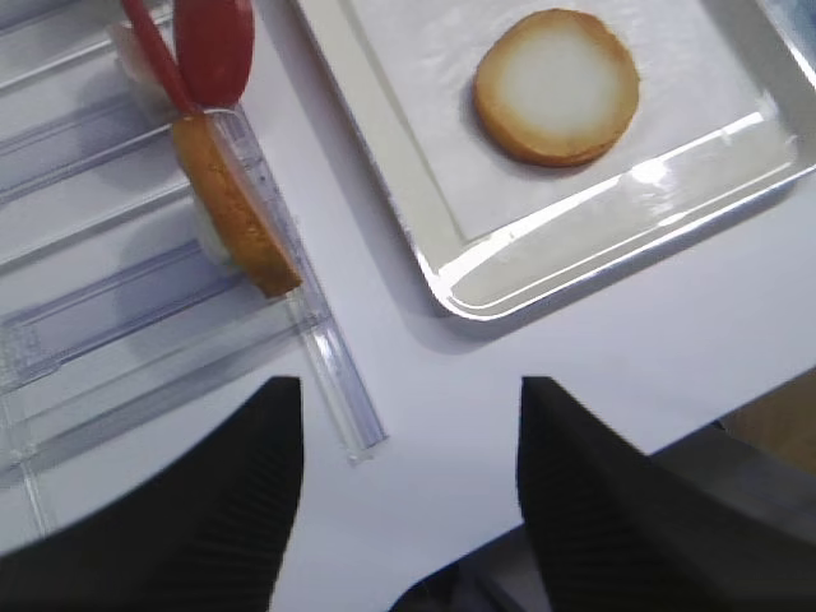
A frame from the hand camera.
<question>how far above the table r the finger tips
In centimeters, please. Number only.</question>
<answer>22.4</answer>
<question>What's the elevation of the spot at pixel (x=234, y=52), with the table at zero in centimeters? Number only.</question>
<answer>5.7</answer>
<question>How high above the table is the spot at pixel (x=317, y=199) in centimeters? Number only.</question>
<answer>0.0</answer>
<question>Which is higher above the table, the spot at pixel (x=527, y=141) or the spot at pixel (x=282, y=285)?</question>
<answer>spot at pixel (x=282, y=285)</answer>
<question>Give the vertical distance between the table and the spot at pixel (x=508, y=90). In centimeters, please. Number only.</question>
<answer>1.9</answer>
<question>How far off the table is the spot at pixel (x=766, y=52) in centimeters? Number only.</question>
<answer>1.7</answer>
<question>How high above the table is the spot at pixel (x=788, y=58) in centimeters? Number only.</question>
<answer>2.7</answer>
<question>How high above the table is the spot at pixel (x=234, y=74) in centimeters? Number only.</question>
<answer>4.9</answer>
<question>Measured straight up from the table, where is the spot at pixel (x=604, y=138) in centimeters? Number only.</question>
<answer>1.9</answer>
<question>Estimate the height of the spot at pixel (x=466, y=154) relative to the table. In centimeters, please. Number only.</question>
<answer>0.0</answer>
